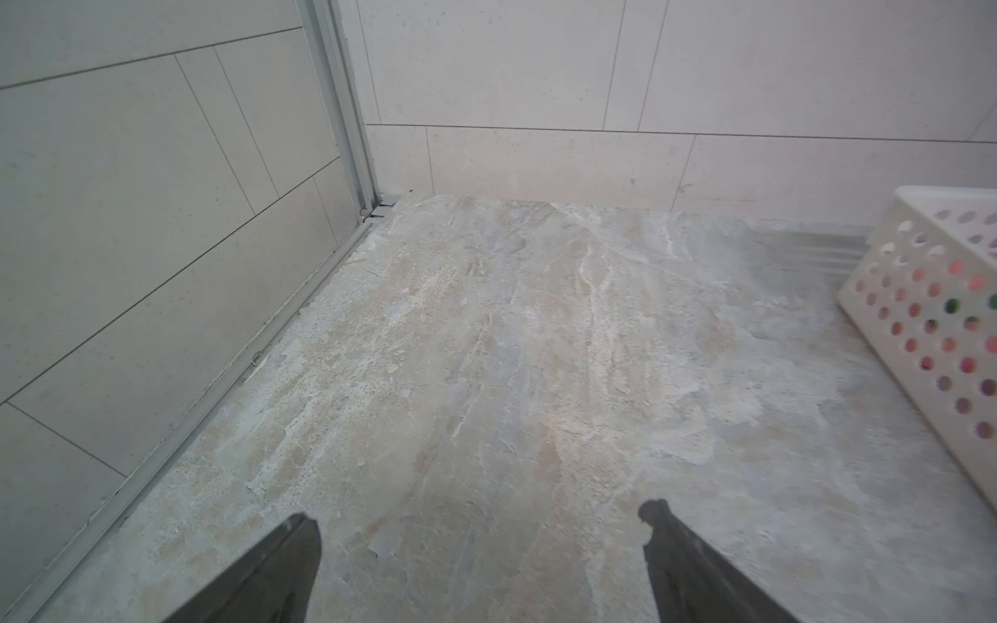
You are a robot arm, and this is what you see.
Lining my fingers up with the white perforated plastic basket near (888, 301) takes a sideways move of 26.8 centimeters right.
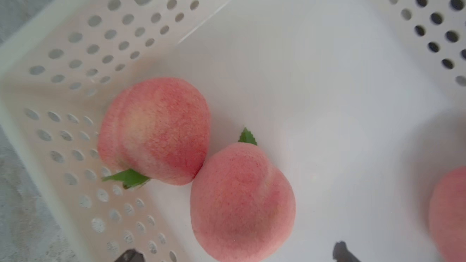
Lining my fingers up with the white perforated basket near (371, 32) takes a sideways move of 10.2 centimeters right.
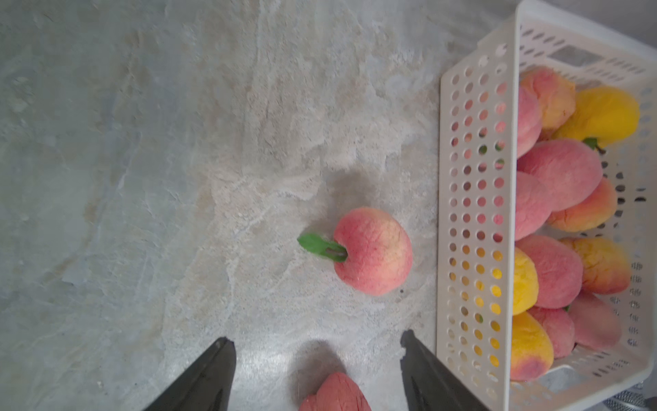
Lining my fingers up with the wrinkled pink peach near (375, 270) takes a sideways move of 3.9 centimeters right.
